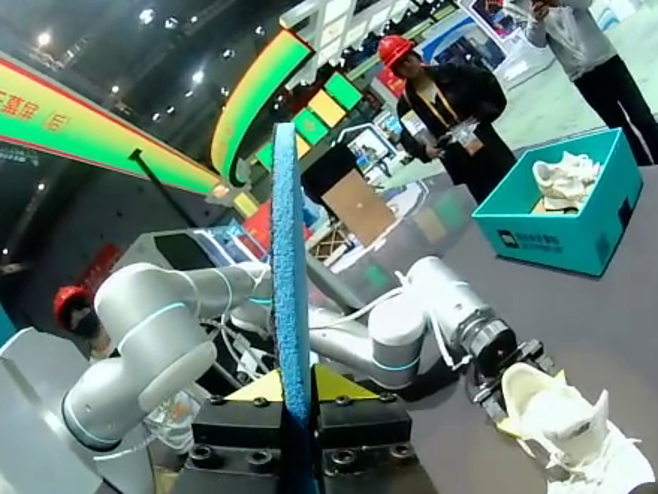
Question: How much larger is the depth of the spot at (180,169) than that of the spot at (459,172)? Answer in meters.
Answer: 4.91

Question: I'd like the distance from the camera to the spot at (103,440). Answer in meters.
Answer: 0.34

Question: Depth reading at the spot at (53,129)? Answer in meters.
Answer: 3.73

